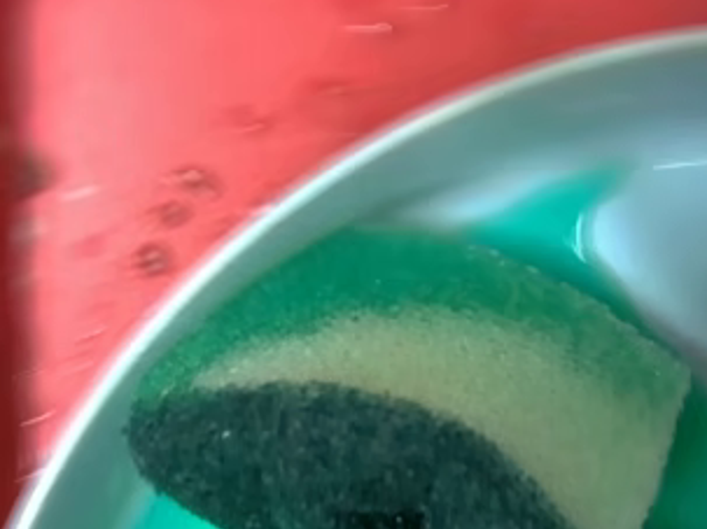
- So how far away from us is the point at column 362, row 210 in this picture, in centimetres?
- 10cm
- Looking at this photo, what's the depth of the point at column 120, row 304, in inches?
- 4in
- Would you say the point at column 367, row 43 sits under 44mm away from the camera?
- No
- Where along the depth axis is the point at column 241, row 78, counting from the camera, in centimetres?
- 10cm
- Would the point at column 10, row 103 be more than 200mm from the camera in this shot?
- No
